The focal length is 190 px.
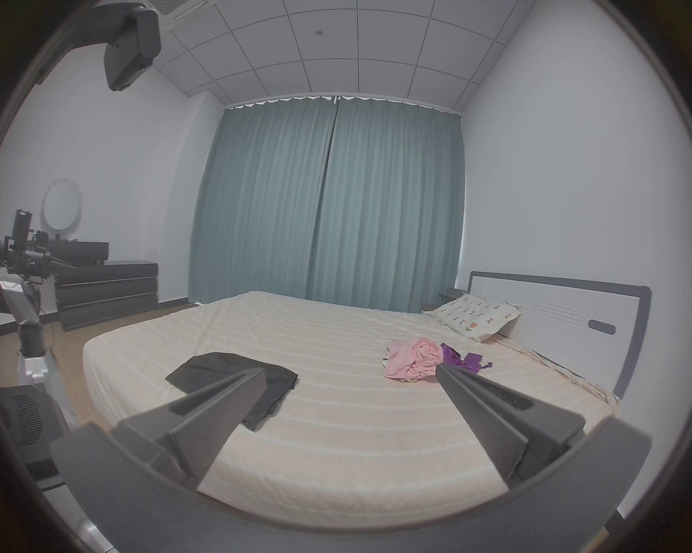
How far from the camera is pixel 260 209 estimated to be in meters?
1.961

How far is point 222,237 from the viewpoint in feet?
6.612

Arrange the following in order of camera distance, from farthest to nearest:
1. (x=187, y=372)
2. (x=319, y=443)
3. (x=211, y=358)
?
1. (x=211, y=358)
2. (x=187, y=372)
3. (x=319, y=443)

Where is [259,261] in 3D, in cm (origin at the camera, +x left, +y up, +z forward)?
(98.1, 17.8, 200.5)

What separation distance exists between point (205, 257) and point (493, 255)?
3108mm

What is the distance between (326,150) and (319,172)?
293mm

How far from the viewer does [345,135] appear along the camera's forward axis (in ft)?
6.060

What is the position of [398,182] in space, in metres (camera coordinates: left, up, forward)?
(-0.563, 1.009, 1.839)

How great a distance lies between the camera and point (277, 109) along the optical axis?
185.5cm

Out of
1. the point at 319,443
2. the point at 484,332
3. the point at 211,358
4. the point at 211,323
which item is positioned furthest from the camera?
the point at 484,332

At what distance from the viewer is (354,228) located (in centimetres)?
190.3

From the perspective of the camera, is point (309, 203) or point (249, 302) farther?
point (309, 203)

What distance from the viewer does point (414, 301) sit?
1.938 meters

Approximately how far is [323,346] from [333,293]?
118.5cm

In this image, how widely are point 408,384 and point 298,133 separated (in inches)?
101.18

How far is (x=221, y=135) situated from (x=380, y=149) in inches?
86.15

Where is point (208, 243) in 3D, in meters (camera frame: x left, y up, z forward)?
(1.743, 0.419, 2.032)

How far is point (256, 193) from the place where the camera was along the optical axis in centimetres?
195.0

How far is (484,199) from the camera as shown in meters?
1.433

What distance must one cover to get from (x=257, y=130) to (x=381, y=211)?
193.6 cm

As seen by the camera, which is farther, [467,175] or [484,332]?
[467,175]

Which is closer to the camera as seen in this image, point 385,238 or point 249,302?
point 249,302

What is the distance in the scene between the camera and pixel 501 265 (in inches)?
45.98
